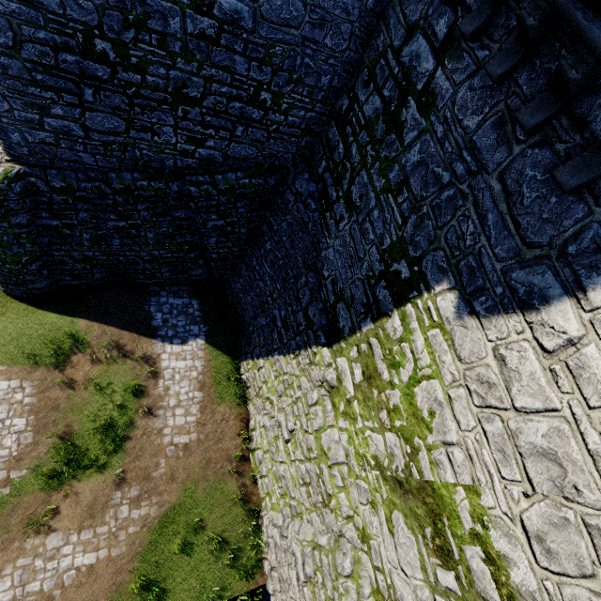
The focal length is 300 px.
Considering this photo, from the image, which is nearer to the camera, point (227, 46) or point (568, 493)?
point (568, 493)

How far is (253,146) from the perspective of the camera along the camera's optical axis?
9023 mm

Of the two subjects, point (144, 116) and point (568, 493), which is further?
point (144, 116)

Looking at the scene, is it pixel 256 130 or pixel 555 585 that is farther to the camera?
pixel 256 130

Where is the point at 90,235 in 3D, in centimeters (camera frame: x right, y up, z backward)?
(-715, 222, -1023)

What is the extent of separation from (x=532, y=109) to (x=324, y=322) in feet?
20.8

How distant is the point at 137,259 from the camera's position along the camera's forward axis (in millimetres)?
11469

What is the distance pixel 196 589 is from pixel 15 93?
14.4 metres

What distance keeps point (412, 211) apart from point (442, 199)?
685 millimetres

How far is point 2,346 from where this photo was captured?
10547mm

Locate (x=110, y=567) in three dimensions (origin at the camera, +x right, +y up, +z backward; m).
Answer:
(-5.74, -8.06, -9.07)

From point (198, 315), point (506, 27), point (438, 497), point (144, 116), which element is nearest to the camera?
point (506, 27)

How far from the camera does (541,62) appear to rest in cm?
389

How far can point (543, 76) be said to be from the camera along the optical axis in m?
3.88

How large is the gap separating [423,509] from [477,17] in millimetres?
8315

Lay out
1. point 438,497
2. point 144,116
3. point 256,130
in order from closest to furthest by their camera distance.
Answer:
point 438,497 < point 144,116 < point 256,130

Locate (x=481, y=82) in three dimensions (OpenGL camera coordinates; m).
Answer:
(2.77, 3.35, -4.61)

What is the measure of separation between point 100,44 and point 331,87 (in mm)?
5177

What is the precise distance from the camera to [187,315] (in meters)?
13.0

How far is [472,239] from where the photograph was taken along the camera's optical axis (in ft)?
15.6

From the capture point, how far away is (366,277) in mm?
7172

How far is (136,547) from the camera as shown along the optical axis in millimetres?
9492

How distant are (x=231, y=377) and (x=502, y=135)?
11612 mm
